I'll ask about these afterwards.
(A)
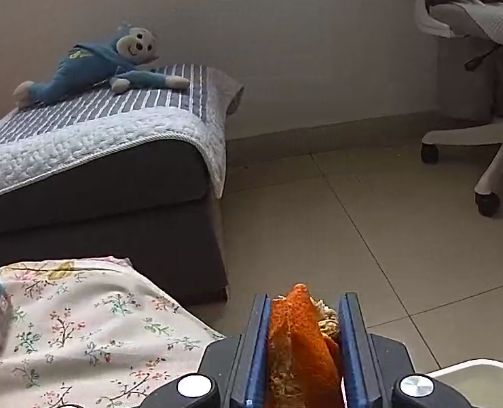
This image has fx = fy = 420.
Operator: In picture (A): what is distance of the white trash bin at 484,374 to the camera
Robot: 31.0 cm
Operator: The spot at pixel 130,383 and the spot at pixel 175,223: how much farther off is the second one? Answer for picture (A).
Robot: 33.1 cm
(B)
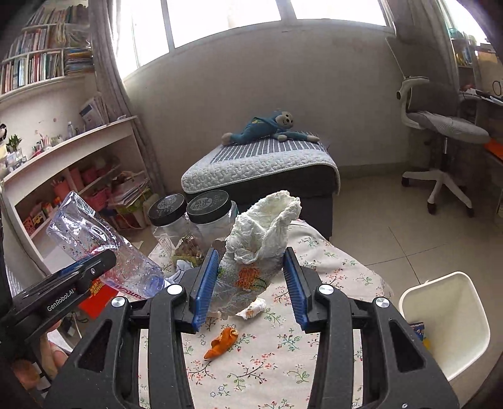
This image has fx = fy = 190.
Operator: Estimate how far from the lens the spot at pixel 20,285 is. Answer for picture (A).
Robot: 49.8 cm
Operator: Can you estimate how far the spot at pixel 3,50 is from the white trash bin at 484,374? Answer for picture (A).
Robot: 138.3 cm
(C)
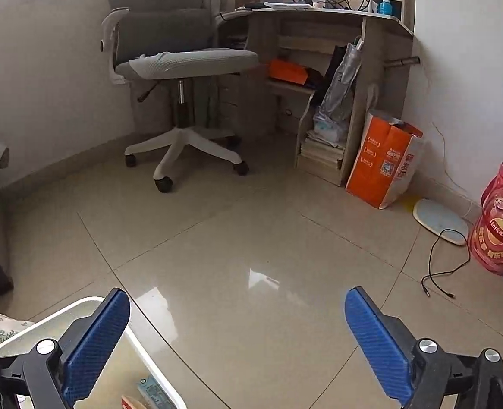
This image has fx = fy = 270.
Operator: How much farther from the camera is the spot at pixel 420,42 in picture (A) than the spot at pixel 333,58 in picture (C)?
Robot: 36.2 cm
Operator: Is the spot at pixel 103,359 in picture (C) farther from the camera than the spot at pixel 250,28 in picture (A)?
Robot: No
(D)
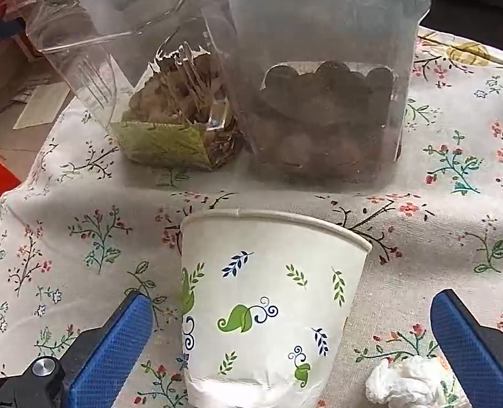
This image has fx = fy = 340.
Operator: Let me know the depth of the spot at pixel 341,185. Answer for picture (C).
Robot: 106.1 cm
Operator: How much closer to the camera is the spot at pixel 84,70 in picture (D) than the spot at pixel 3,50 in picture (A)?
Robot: 91.1 cm
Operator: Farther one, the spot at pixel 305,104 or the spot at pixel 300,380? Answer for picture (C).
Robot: The spot at pixel 305,104
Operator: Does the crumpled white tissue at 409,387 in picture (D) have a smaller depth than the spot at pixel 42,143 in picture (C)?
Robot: Yes
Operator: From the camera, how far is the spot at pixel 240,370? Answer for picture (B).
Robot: 22.1 cm
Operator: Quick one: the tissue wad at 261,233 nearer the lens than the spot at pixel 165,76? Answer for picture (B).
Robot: Yes
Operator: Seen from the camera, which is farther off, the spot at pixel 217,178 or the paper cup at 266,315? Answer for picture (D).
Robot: The spot at pixel 217,178
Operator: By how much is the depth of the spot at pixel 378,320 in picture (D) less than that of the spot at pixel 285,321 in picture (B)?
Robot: 13.2 cm
